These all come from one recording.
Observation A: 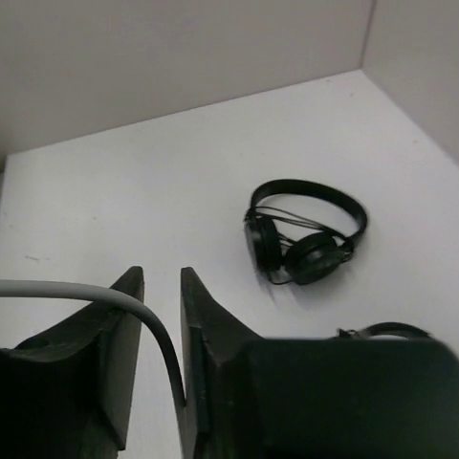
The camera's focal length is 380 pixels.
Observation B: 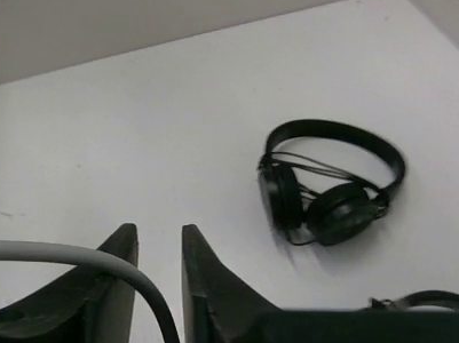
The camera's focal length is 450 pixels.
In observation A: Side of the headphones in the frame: right.
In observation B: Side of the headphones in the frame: right.
